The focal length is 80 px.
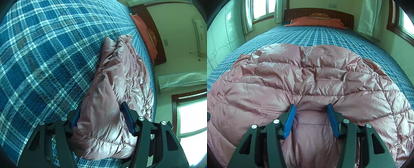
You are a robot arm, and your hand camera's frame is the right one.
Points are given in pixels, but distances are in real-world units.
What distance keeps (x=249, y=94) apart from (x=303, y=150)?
12.4 centimetres

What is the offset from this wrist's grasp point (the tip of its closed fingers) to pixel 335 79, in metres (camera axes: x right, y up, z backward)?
(0.041, 0.049, -0.007)

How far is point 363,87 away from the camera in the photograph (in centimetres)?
12.0

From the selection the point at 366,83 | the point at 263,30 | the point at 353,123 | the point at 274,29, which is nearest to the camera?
the point at 353,123

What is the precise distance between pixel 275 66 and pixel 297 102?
0.08 metres

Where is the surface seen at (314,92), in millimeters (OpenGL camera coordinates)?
(4, -9, -124)

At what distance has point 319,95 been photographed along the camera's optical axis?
0.12 m

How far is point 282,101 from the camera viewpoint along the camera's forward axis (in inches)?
4.46

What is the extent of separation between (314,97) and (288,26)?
132.9 centimetres

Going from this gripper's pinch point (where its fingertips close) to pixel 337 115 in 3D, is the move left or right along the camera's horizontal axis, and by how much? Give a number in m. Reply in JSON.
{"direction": "right", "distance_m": 0.029}

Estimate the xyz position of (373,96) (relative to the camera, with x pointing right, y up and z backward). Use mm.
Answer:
(107, -18, -107)

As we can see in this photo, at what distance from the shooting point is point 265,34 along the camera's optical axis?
1.905ft

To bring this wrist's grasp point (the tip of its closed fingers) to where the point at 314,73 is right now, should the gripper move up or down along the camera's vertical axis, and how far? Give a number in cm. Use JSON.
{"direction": "up", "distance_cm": 6.0}

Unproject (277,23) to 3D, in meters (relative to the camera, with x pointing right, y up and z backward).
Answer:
(-0.755, 1.400, -1.198)

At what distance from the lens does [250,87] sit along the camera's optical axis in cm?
11.6

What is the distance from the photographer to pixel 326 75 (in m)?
0.14

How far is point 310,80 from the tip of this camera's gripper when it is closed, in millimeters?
48

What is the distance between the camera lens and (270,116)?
98 millimetres

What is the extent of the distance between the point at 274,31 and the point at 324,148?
38.83 inches

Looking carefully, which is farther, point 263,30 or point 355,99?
point 263,30

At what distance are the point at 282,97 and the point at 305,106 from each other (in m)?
0.04

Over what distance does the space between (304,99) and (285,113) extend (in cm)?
3.9

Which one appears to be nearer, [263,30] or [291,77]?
[291,77]

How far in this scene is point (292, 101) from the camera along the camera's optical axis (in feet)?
0.39

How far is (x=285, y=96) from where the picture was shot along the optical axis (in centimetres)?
11.9

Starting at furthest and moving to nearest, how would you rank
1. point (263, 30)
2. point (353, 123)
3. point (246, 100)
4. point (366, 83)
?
point (263, 30) → point (366, 83) → point (246, 100) → point (353, 123)

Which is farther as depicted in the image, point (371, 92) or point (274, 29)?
point (274, 29)
